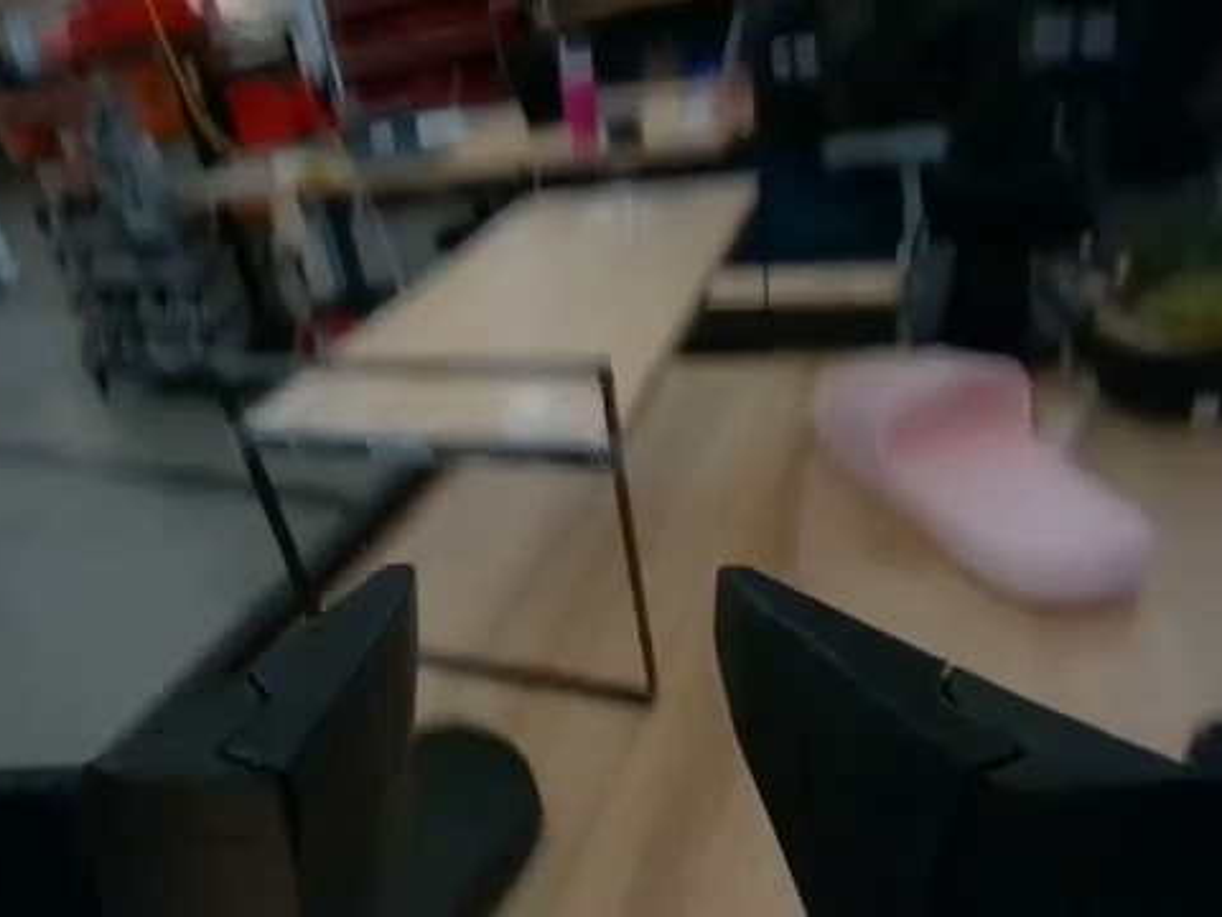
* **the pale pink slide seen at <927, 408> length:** 0.213 meters
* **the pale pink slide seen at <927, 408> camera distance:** 0.496 meters
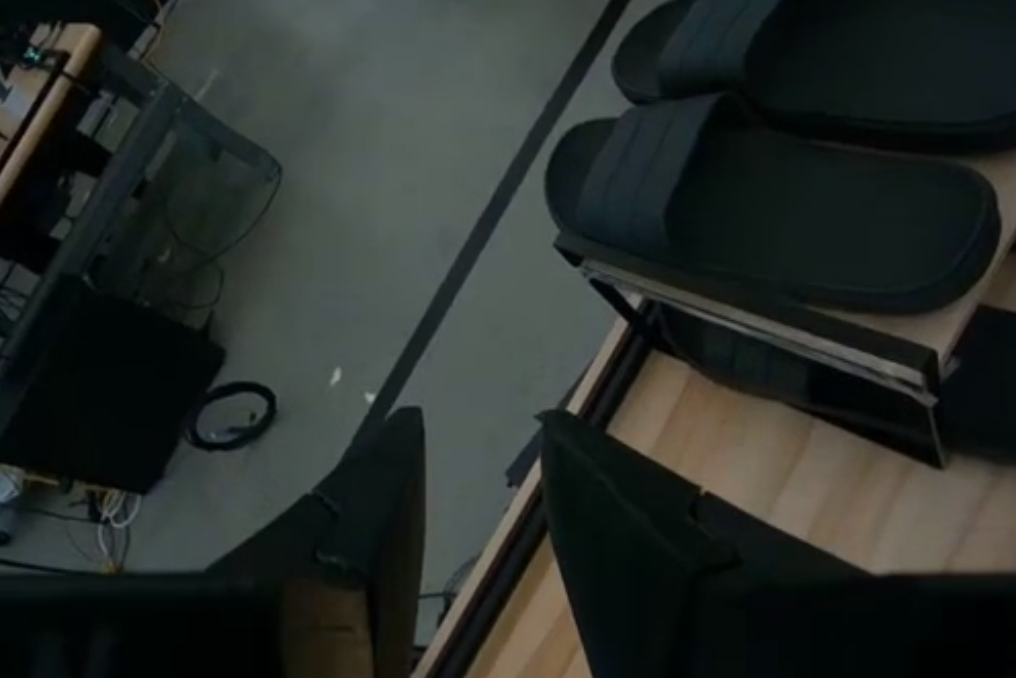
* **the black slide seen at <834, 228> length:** 0.240 meters
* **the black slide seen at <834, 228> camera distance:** 0.315 meters
